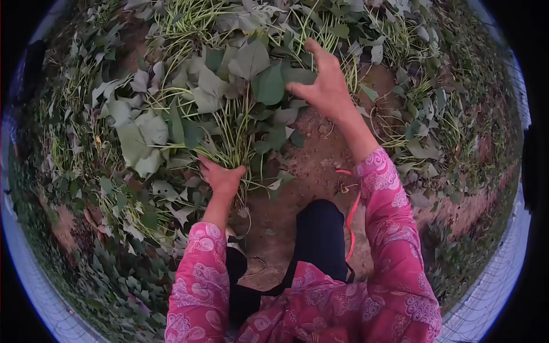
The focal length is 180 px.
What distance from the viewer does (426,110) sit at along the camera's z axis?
402 millimetres

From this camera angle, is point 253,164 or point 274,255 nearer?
point 253,164

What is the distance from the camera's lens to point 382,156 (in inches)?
9.27

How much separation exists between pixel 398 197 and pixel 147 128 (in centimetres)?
51.4

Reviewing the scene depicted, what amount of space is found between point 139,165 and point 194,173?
0.168m

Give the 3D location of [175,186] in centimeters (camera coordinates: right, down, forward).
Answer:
(-30.7, 5.3, 52.7)

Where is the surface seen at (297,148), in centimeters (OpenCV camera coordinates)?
(8.5, -6.3, 50.1)

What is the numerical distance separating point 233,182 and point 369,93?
393mm

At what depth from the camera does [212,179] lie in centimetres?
38.9

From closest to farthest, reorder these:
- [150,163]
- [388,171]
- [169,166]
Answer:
[388,171]
[150,163]
[169,166]

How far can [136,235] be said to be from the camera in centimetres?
46.9

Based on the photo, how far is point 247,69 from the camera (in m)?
0.270

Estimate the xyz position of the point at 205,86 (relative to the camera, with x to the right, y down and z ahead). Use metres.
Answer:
(-0.128, -0.172, 0.313)

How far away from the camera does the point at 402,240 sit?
18.8 centimetres

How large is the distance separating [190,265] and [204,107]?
30.2 centimetres

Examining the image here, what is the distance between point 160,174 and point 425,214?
1152mm

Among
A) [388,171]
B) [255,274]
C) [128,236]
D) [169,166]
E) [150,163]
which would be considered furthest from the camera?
[255,274]

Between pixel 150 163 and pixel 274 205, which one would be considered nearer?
pixel 150 163

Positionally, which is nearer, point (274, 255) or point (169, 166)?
point (169, 166)

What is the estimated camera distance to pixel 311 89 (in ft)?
0.815

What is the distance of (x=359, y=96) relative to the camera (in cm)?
45.4

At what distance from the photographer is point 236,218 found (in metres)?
0.613

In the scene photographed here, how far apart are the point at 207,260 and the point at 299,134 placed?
0.399 metres
